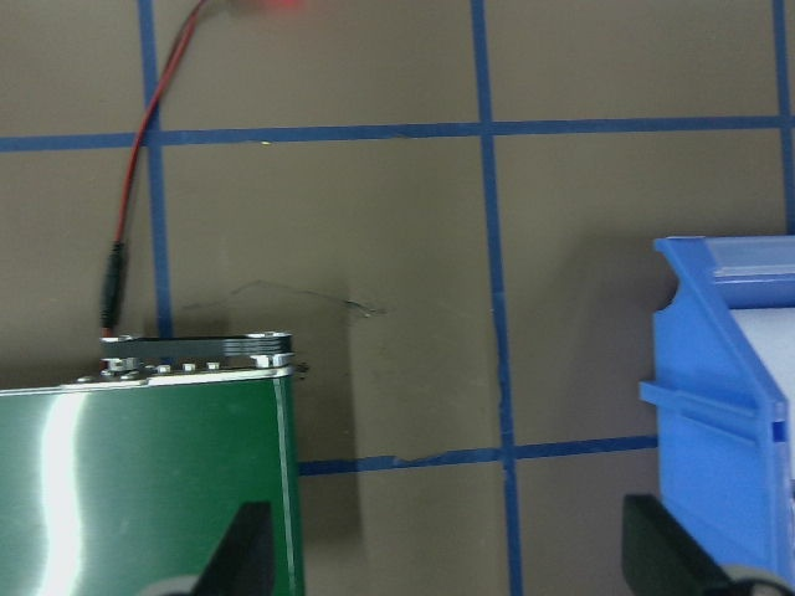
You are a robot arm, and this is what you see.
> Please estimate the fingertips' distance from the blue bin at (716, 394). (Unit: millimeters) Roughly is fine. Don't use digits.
two hundred sixty-five millimetres
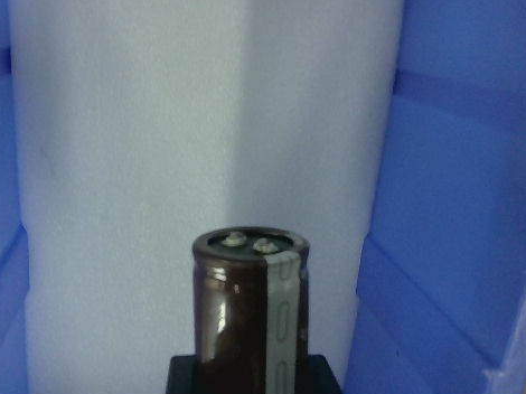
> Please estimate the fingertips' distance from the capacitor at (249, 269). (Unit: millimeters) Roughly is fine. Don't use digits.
fifty-one millimetres
